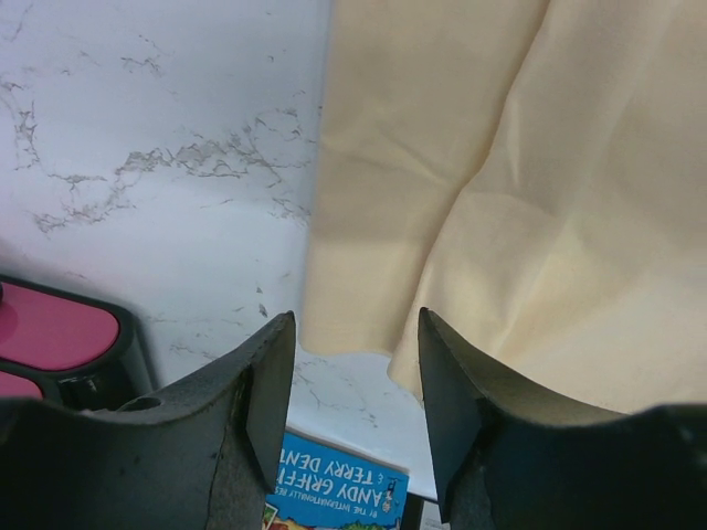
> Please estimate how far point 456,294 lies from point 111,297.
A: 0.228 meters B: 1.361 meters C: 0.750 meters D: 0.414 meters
A
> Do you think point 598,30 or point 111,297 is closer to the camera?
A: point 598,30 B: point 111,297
A
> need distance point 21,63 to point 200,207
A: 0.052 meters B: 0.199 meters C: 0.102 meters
C
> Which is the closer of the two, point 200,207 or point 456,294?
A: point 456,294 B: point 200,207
A
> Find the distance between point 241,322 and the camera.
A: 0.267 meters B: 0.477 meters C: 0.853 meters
A
